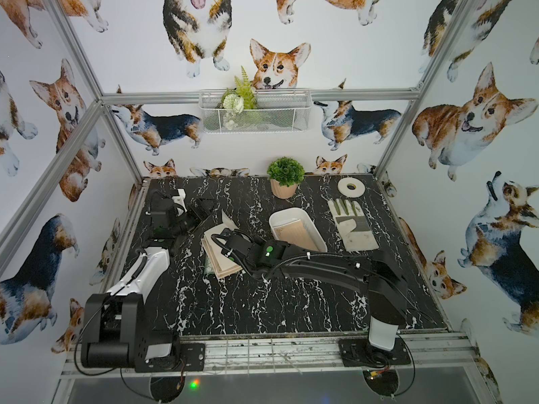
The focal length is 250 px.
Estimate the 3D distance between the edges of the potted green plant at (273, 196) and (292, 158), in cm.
18.8
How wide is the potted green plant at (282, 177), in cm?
15.1
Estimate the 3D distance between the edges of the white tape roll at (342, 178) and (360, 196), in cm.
11.7
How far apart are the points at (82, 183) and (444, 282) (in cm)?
128.4
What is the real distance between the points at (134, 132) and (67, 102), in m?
0.298
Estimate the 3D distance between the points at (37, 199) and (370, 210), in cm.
116.5
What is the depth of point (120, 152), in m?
1.098
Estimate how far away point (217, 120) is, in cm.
88.4
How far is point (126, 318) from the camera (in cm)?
42.8
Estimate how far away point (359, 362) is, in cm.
73.8
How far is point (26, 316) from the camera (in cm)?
61.7
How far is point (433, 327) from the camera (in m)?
0.808
